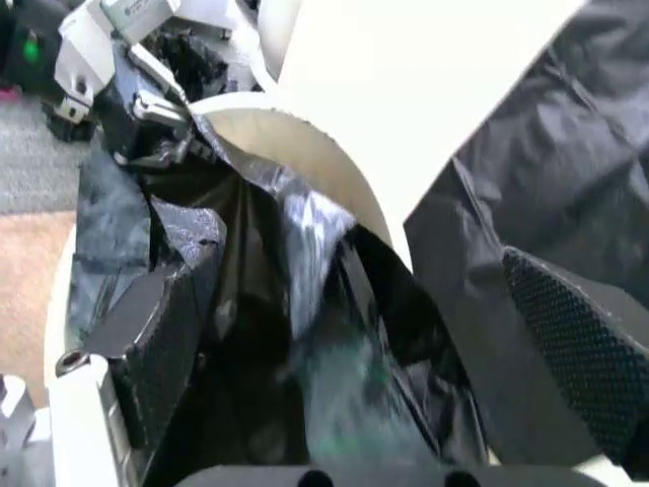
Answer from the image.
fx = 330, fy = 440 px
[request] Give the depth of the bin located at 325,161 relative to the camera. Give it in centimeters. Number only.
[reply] 29.1
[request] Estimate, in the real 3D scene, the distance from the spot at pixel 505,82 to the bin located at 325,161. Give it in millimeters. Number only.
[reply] 255
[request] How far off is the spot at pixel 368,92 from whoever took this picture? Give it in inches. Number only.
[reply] 22.0
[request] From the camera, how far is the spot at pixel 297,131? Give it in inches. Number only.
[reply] 11.1
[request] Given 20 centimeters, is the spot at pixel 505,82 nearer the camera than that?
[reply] Nope.
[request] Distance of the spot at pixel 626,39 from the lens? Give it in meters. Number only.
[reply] 0.282
